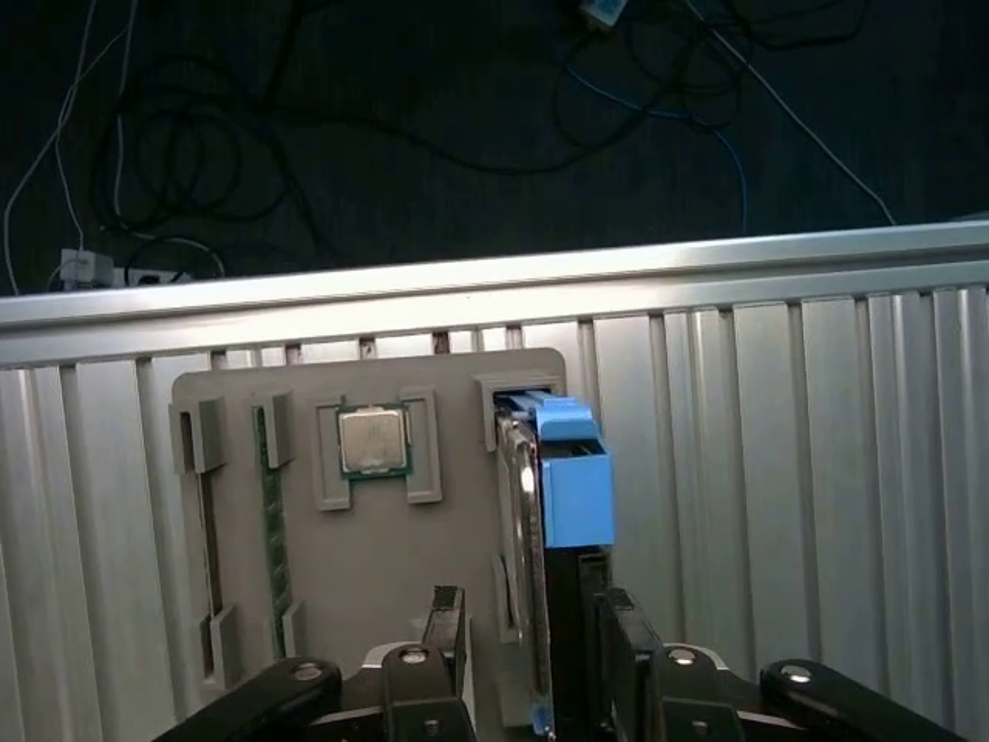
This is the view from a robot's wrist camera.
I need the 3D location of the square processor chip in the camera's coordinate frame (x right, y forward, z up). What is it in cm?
(-6.2, 31.3, -3.2)

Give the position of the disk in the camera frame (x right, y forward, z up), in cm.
(1.8, 17.7, -3.4)

